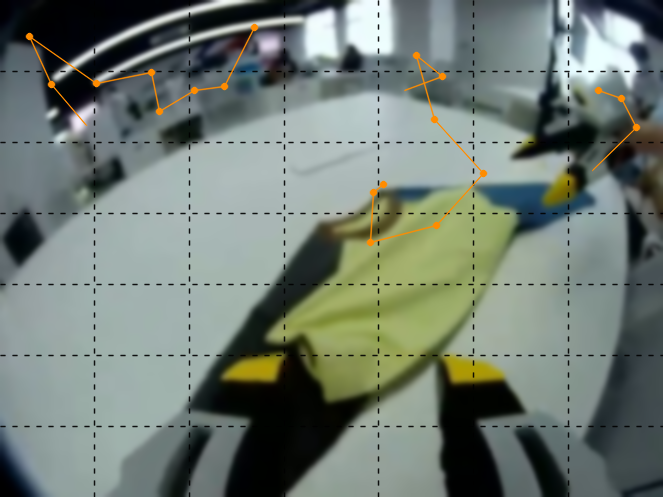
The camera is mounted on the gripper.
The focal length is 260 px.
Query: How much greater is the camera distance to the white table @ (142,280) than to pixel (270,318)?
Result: 6.7 cm
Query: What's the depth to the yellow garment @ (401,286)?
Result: 25.7 cm
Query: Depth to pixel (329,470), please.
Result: 14.4 cm
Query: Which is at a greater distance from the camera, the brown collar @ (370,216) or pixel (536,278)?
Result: The brown collar @ (370,216)
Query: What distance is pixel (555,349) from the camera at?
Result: 17.4 cm
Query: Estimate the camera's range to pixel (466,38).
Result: 306.8 cm
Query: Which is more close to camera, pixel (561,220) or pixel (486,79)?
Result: Pixel (561,220)
